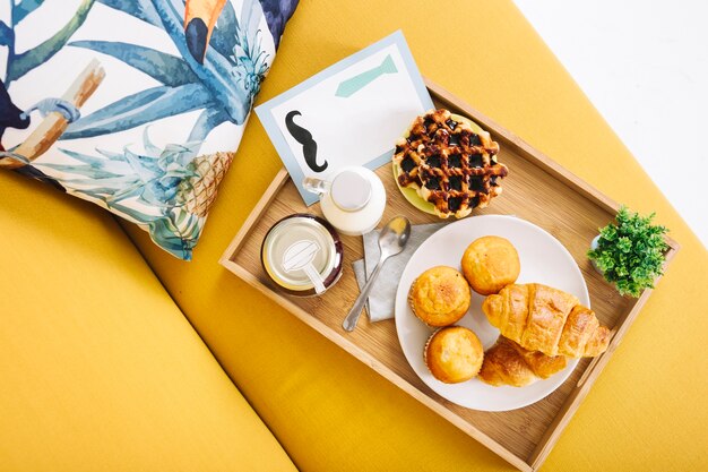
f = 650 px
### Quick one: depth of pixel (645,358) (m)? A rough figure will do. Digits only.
0.73

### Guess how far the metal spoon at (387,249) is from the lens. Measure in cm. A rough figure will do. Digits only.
70

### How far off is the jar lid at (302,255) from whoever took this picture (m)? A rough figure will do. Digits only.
0.68

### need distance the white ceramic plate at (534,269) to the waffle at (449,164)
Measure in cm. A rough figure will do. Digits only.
15

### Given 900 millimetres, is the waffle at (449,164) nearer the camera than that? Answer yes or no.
Yes.

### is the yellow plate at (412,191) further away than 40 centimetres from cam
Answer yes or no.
Yes.

